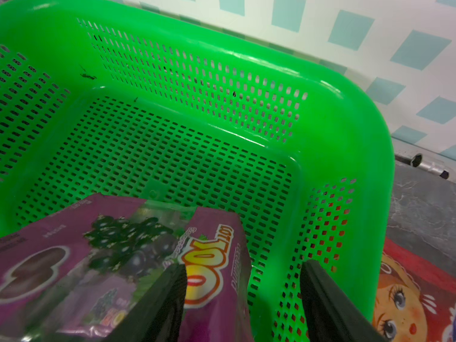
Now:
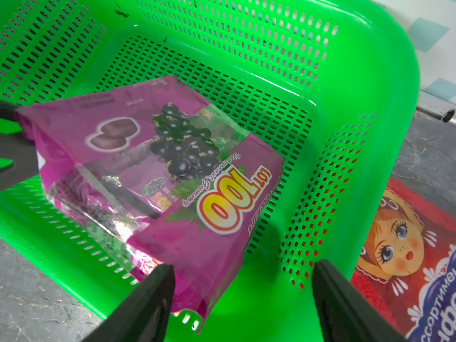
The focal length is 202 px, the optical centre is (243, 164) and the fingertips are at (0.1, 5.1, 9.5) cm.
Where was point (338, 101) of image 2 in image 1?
[315, 157]
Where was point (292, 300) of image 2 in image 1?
out of view
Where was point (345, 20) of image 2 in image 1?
[314, 88]
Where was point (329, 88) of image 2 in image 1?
[305, 145]
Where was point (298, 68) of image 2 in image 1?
[272, 126]
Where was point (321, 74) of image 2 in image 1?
[296, 132]
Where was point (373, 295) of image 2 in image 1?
out of view
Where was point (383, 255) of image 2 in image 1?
[386, 332]
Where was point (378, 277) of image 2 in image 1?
out of view
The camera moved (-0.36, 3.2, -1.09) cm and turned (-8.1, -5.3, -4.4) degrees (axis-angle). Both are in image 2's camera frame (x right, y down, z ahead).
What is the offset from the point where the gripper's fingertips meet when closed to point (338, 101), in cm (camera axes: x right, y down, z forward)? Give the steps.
Match in image 1: (315, 157)
Lens distortion: small, but non-square pixels can throw off triangulation
Depth: about 21.0 cm
Right of the camera: about 9.9 cm
Down from the camera: about -6.1 cm
From the fingertips = (right, down, depth) - fingertips = (9.9, -6.1, 21.0) - (0.1, 5.1, 9.5) = (9.8, -11.2, 11.5) cm
Would the fingertips close on that exact spot? no
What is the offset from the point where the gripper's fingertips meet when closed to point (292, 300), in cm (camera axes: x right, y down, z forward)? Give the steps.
Match in image 1: out of view, so can't triangulate
Depth: about 14.0 cm
Right of the camera: about 3.4 cm
Down from the camera: about 8.8 cm
From the fingertips = (right, down, depth) - fingertips = (3.4, 8.8, 14.0) - (0.1, 5.1, 9.5) = (3.3, 3.7, 4.5) cm
Would the fingertips close on that exact spot? no
